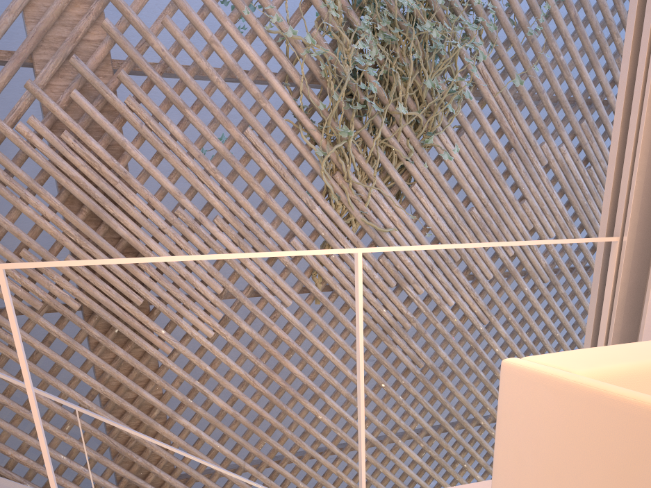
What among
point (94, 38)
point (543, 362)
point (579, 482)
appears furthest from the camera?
point (94, 38)

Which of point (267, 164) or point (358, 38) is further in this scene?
point (358, 38)

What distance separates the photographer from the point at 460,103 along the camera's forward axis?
2.80 meters

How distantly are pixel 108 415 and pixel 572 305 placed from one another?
244cm

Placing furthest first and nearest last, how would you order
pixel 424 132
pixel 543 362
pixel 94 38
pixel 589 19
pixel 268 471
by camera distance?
pixel 268 471
pixel 589 19
pixel 424 132
pixel 94 38
pixel 543 362

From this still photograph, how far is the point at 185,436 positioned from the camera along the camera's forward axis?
93.4 inches

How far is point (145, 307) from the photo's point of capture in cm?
236

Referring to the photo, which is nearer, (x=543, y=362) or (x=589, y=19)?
(x=543, y=362)

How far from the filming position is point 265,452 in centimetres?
395

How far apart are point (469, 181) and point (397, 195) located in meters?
0.33

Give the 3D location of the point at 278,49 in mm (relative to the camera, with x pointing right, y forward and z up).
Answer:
(-170, 2520, 648)

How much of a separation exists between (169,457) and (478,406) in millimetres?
2952

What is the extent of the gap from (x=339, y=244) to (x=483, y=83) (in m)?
0.94

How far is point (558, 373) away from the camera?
0.66m

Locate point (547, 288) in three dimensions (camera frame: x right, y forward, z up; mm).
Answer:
(1193, 3208, -225)

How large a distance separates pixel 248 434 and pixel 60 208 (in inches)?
43.8

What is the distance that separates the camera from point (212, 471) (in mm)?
2479

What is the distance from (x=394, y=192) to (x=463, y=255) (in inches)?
17.4

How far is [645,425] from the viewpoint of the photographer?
53 centimetres

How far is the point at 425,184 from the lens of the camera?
2792 mm

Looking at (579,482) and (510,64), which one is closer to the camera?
(579,482)

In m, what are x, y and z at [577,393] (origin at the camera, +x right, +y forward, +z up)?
(0.28, 0.62, -0.15)

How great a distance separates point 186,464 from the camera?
7.77ft
